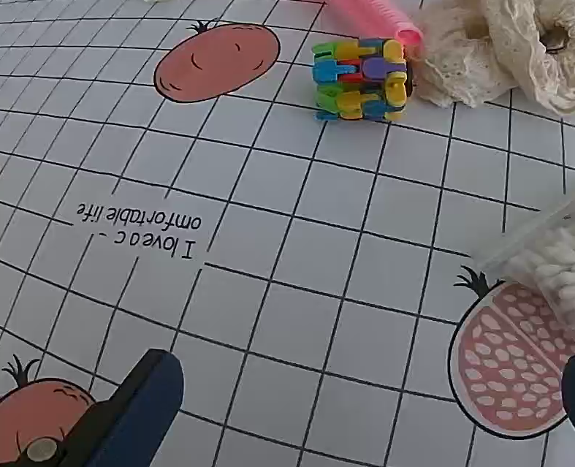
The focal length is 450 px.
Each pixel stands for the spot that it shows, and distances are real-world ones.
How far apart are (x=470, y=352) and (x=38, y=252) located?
0.198 meters

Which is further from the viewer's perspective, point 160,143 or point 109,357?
point 160,143

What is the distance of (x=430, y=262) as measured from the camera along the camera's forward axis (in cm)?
17.3

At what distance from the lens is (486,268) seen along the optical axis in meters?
0.169

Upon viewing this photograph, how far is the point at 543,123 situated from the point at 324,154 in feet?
0.374

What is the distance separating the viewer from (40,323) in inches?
7.09

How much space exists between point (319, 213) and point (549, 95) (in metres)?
0.123

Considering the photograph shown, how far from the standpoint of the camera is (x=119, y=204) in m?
0.202

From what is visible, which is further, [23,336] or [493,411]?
[23,336]

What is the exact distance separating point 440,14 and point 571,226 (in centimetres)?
13.7

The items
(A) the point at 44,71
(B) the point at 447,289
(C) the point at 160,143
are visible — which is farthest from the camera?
(A) the point at 44,71

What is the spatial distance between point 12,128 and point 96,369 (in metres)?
0.165

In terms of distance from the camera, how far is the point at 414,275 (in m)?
0.171

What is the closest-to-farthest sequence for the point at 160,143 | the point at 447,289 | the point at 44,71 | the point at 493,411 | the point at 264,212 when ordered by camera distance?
the point at 493,411
the point at 447,289
the point at 264,212
the point at 160,143
the point at 44,71

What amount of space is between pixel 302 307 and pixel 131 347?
0.072 metres

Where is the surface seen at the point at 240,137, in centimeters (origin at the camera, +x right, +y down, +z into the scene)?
(-2.3, -4.5, 21.1)

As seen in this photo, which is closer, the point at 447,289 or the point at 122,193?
the point at 447,289

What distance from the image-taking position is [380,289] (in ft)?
0.560

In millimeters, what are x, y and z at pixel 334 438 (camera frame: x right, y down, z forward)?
(14, 73, 149)

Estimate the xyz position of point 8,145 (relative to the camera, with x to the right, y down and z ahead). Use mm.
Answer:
(-172, -50, 232)

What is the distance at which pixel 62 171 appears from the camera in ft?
0.709

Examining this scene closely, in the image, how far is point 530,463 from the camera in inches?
5.23

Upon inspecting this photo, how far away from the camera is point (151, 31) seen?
259 mm
